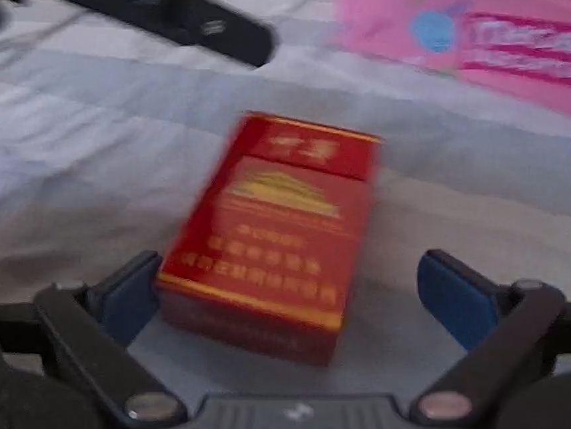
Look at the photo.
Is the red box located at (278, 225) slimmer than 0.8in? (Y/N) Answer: N
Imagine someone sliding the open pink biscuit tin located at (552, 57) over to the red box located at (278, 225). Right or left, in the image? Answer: left
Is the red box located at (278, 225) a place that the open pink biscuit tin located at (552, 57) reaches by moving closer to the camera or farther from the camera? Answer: closer
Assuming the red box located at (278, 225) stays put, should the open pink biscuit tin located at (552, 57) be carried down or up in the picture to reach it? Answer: down
